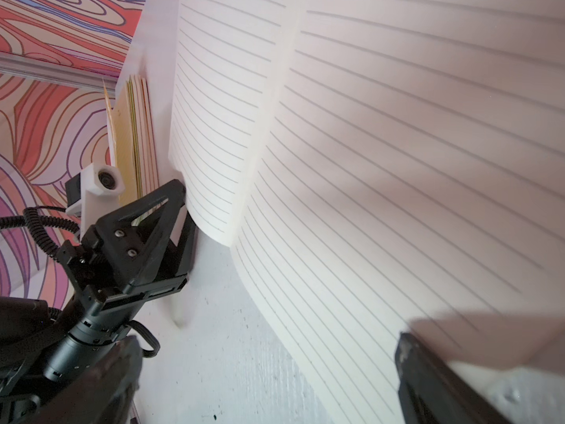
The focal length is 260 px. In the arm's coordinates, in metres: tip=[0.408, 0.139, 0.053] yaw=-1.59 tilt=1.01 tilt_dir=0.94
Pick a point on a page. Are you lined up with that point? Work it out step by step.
Page: pixel (437, 127)
Going straight down, the gripper lands at: (346, 322)
Offset right in the image ≈ 0.042 m
Offset up in the image ≈ 0.073 m
Image right, in the arm's axes = (cos(yaw), sin(yaw)) = (cos(-1.59), sin(-1.59)) = (-0.019, -1.000)
Image up, in the arm's axes = (-sin(yaw), cos(yaw)) = (1.000, -0.019)
Move = offset right * image right + offset up * image up = 0.042 * (-0.019, -1.000) + 0.073 * (1.000, -0.019) = (0.072, -0.043) m
Target = tip + move = (0.408, 0.139) + (0.072, -0.043) = (0.480, 0.096) m
Distance to move = sqrt(0.072^2 + (-0.043)^2) = 0.084 m
Lined up (within 0.02 m)? 0.084 >= 0.02, so no
